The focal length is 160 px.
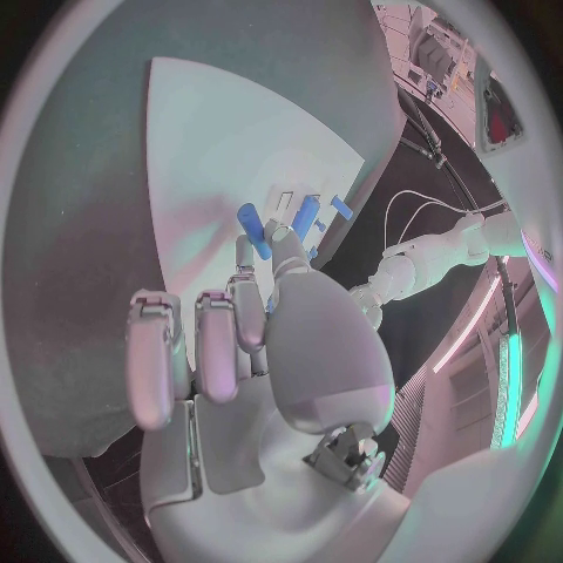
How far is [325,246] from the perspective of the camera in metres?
0.530

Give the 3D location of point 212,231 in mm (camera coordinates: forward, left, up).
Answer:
(127, 54, 33)

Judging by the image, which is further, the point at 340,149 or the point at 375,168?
the point at 375,168

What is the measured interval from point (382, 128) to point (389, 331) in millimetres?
1001

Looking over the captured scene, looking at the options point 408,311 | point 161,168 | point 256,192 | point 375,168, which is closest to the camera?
point 161,168

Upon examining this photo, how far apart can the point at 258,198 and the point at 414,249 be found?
15.49 inches

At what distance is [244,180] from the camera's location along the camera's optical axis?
117mm

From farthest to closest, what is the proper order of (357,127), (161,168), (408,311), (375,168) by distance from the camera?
(408,311) > (375,168) > (357,127) > (161,168)

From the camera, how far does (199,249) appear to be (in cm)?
12.8

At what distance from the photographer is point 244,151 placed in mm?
100

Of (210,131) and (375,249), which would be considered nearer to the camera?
(210,131)

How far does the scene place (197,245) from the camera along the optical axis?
12.3 centimetres

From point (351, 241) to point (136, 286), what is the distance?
0.828m

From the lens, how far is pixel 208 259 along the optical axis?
0.145 metres

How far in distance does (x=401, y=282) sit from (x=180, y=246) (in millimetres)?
424

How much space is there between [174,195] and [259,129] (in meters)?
0.070

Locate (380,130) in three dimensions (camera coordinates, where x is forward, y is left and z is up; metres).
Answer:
(0.247, -0.232, 0.266)

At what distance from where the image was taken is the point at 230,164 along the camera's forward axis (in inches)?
3.90

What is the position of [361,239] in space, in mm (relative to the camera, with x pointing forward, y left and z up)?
(709, -423, 159)

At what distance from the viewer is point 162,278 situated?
115mm

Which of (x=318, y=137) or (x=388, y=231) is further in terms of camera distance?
(x=388, y=231)

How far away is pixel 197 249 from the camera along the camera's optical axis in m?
0.126
